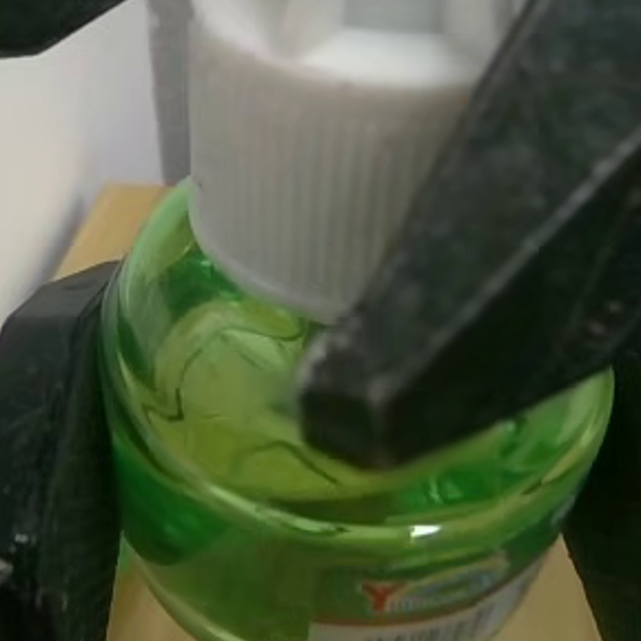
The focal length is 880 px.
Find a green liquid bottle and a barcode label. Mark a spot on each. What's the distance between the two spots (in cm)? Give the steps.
Green liquid bottle: pixel (355, 511), depth ~ 6.1 cm
Barcode label: pixel (420, 631), depth ~ 6.8 cm
Difference in the image plane ~ 1.3 cm
Depth difference = 6.8 - 6.1 = 0.7 cm
Straight-line distance = sqrt(difference in the image plane**2 + depth difference**2) = sqrt(1.3**2 + 0.7**2) = 1.5 cm
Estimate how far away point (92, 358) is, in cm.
7.2
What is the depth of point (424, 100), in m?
0.050
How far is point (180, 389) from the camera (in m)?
0.065
